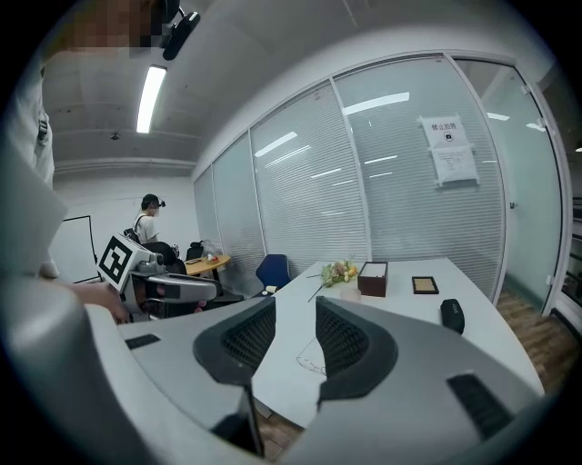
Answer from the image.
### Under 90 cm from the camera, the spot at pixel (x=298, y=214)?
nope

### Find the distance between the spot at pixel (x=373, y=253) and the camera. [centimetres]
94.3 cm

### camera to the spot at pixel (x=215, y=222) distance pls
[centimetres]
223.0 cm

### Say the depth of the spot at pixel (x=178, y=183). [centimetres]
244.4 cm

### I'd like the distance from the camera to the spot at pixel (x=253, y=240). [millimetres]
1682 mm

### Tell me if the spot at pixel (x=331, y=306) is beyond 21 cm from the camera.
nope

